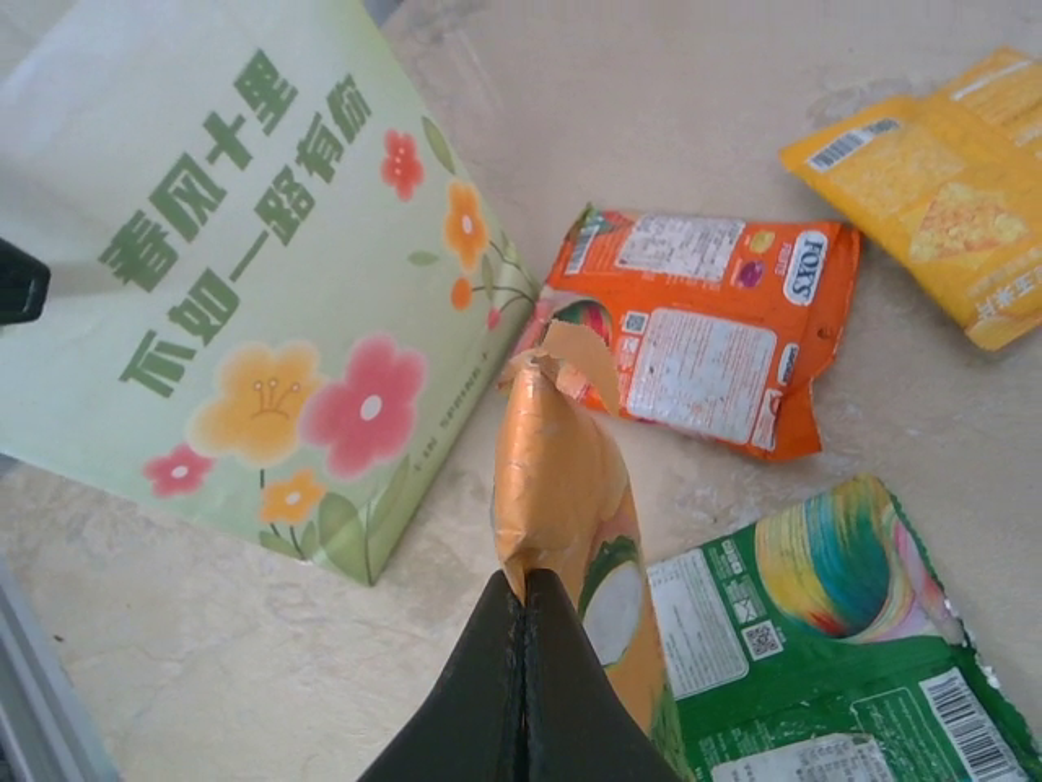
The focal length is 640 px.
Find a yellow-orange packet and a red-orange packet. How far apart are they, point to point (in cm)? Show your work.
Yellow-orange packet: pixel (935, 175), depth ≈ 31.1 cm
Red-orange packet: pixel (718, 313), depth ≈ 32.0 cm
Difference across the image ≈ 12.4 cm
Depth difference = 32.0 - 31.1 = 0.9 cm
Distance = sqrt(difference across the image^2 + depth difference^2) = sqrt(12.4^2 + 0.9^2) = 12.4 cm
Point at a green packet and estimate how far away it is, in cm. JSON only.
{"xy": [823, 660], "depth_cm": 23.7}
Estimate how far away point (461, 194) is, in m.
0.30
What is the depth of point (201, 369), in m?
0.22
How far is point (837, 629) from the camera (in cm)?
24.0
